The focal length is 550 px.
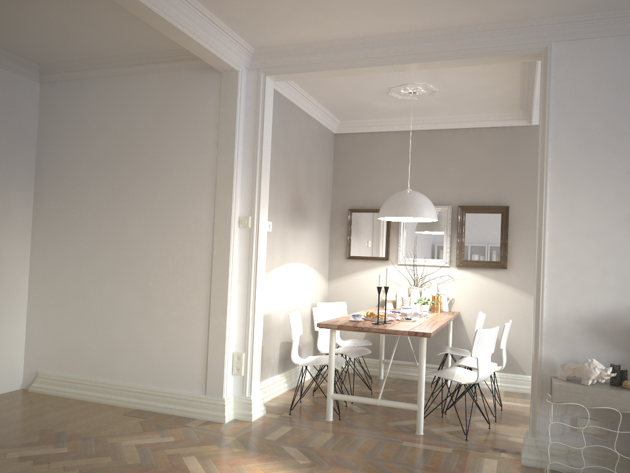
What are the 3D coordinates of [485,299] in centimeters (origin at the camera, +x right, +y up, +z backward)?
(174, -55, -558)

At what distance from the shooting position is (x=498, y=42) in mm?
3571

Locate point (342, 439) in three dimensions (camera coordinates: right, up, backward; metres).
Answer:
(0.19, -1.33, -3.74)

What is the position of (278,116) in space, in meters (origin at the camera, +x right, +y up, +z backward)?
(-0.32, 1.12, -4.78)

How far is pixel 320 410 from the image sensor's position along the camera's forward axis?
4438 millimetres

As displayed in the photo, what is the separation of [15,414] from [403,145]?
4380 millimetres

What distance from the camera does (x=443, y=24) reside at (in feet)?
11.7

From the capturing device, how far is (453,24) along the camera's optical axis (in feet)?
11.6

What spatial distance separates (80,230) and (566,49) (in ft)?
12.8

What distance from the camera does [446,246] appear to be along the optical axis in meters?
5.71

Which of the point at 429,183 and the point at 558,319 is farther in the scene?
the point at 429,183

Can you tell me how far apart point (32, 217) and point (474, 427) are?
4.08m

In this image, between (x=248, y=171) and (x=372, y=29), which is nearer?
(x=372, y=29)

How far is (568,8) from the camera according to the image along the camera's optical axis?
326 cm

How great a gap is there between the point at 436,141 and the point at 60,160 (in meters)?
3.68

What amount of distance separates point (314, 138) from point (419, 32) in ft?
6.92

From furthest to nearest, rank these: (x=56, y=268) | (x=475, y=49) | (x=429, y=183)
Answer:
(x=429, y=183) > (x=56, y=268) > (x=475, y=49)

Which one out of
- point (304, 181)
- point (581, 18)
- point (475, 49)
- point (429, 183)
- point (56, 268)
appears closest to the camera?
point (581, 18)

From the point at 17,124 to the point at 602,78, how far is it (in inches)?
175

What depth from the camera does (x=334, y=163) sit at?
6212mm

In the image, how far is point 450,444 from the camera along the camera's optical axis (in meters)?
3.72

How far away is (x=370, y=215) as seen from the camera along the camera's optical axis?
603 centimetres

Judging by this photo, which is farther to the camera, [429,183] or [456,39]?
[429,183]
